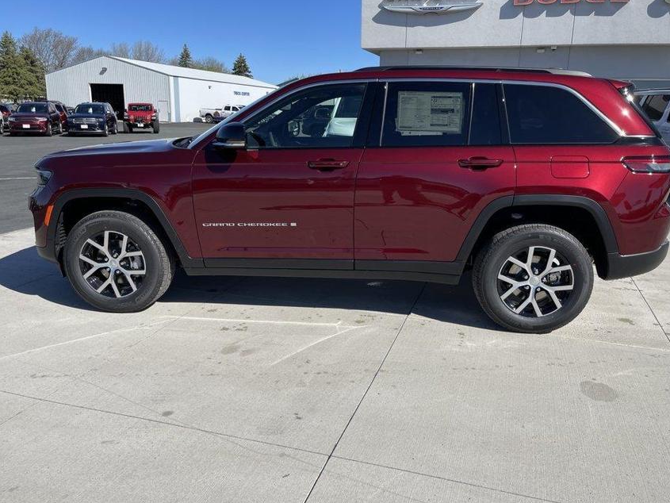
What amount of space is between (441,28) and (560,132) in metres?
16.8

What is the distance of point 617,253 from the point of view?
395 cm

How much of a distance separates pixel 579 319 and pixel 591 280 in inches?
24.0

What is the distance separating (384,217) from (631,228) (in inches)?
67.6

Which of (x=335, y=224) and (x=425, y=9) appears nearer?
(x=335, y=224)

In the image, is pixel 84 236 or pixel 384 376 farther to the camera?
pixel 84 236

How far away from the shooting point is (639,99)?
11.5 meters

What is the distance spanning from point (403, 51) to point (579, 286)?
17.8 m

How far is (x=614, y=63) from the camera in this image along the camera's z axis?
18.2 metres

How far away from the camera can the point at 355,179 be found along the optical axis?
3959 mm

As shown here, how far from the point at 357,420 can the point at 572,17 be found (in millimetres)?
18580

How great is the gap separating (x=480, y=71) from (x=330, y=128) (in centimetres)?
118

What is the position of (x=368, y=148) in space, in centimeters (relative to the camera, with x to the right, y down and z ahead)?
(24, -73, 400)

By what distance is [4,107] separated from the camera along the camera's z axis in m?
36.7

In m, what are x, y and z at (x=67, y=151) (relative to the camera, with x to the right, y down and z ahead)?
(-2.18, -0.81, 4.59)

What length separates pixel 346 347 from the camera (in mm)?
3888

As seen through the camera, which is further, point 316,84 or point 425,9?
point 425,9

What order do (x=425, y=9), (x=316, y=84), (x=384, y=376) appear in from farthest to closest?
(x=425, y=9) > (x=316, y=84) > (x=384, y=376)

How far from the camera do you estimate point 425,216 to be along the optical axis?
3.98 meters

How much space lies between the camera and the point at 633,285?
5.38 meters

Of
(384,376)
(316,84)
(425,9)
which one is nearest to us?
(384,376)

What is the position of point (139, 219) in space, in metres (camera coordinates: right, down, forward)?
(-1.51, -0.25, 4.35)

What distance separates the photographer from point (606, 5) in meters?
17.4
